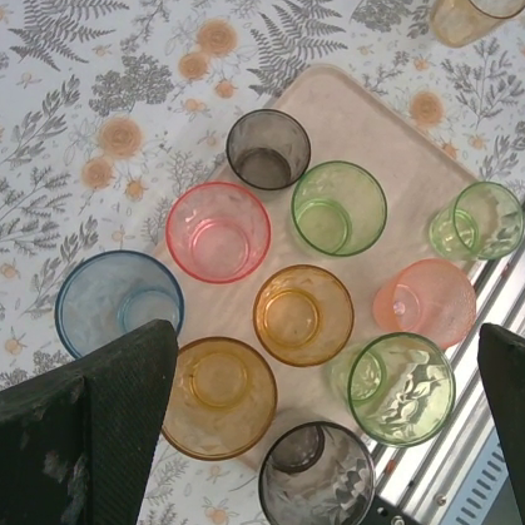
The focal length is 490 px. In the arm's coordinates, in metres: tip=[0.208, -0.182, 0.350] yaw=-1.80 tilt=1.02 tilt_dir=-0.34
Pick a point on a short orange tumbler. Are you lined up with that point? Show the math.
Short orange tumbler: at (427, 301)
Spot straight below the gripper: (269, 337)
Error right in the picture ≈ 0.141 m
Error up in the picture ≈ 0.032 m
Picture right, in the arm's axes = (cos(yaw), sin(yaw)) = (cos(-1.80), sin(-1.80)) = (-0.227, -0.974)
Picture up, in the arm's axes = (-sin(yaw), cos(yaw)) = (0.974, -0.227)
Move = error right * picture right + error up * picture up = 0.141 * (-0.227, -0.974) + 0.032 * (0.974, -0.227) = (-0.001, -0.145) m
Goal = tip + move = (0.208, -0.182) + (-0.001, -0.145) = (0.207, -0.327) m
Length of the move = sqrt((-0.001)^2 + (-0.145)^2) = 0.145 m
Lined up (within 0.02 m)? 0.145 >= 0.02, so no
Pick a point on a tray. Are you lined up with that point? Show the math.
Tray: at (348, 124)
Spot straight below the gripper: (269, 337)
Error right in the picture ≈ 0.082 m
Error up in the picture ≈ 0.225 m
Picture right, in the arm's axes = (cos(yaw), sin(yaw)) = (cos(-1.80), sin(-1.80)) = (-0.227, -0.974)
Picture up, in the arm's axes = (-sin(yaw), cos(yaw)) = (0.974, -0.227)
Move = error right * picture right + error up * picture up = 0.082 * (-0.227, -0.974) + 0.225 * (0.974, -0.227) = (0.201, -0.131) m
Goal = tip + move = (0.208, -0.182) + (0.201, -0.131) = (0.409, -0.313) m
Length of the move = sqrt(0.201^2 + (-0.131)^2) = 0.240 m
Lined up (within 0.02 m)? 0.240 >= 0.02, so no
